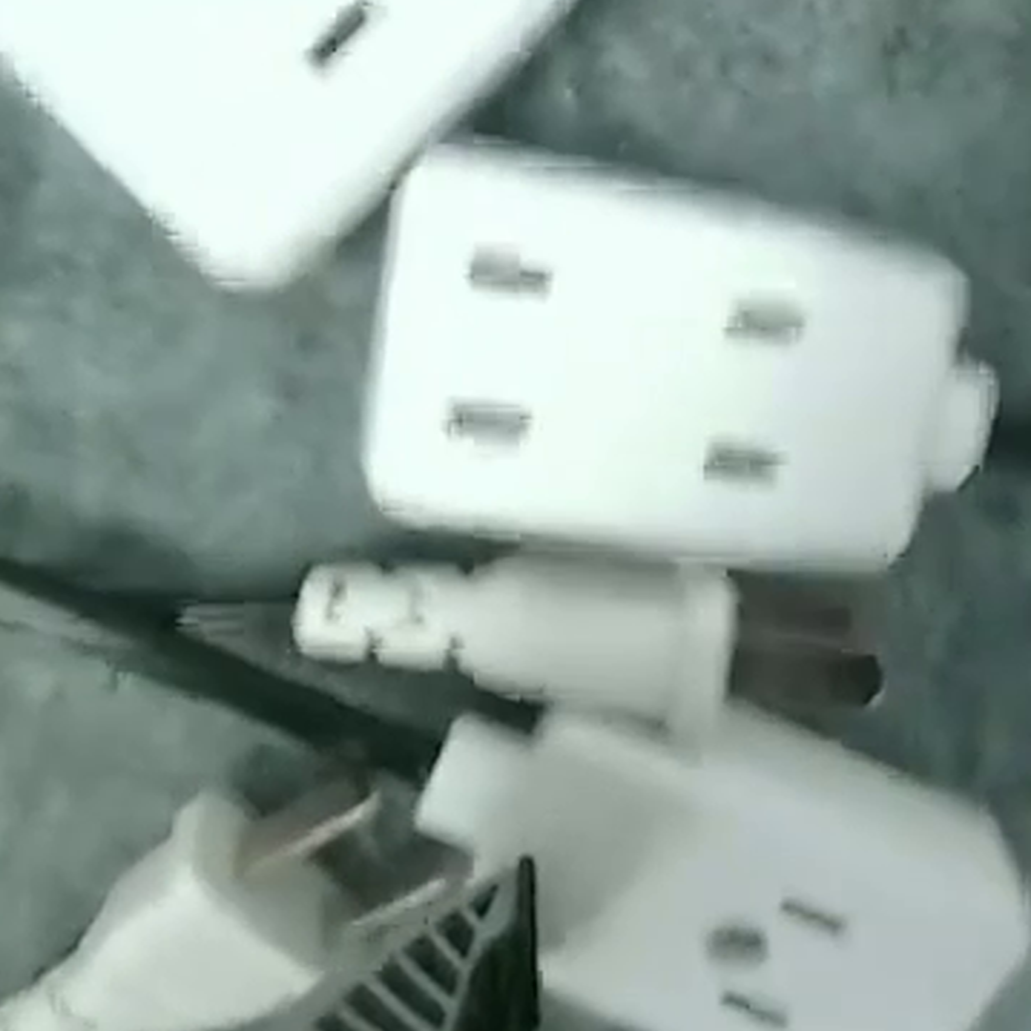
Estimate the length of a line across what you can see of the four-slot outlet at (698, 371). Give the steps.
Actual size: about 5.2 cm
Endpoints: (377, 326), (991, 413)
Size in the image = sqrt((991 - 377)^2 + (413 - 326)^2) = 620 px
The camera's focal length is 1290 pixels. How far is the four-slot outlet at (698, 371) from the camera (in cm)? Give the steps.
Distance from the camera = focal length * actual size / size in the image = 1290 * 5.2 / 620 = 10.8 cm
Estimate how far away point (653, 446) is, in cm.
10.1
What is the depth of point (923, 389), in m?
0.103
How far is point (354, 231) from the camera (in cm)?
10.8
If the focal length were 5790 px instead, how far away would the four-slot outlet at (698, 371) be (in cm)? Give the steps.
Distance from the camera = focal length * actual size / size in the image = 5790 * 5.2 / 620 = 48.6 cm
